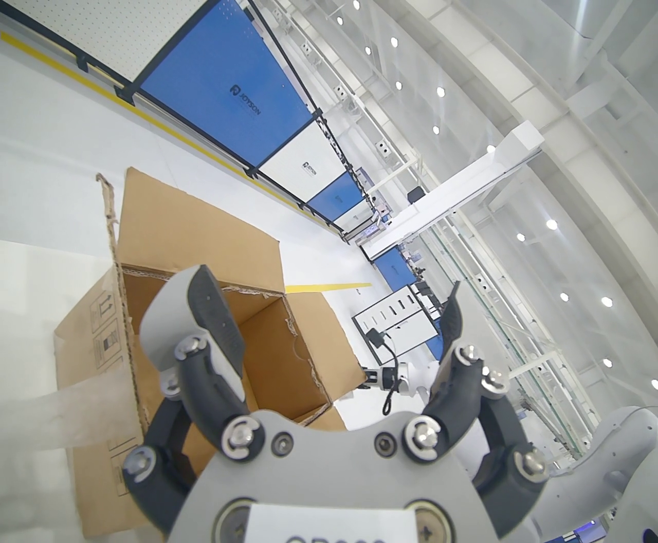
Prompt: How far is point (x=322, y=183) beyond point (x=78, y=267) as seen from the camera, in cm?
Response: 347

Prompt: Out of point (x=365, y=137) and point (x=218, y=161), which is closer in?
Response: point (x=218, y=161)

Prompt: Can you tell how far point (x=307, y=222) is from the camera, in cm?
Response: 401

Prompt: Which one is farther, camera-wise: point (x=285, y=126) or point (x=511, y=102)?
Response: point (x=511, y=102)

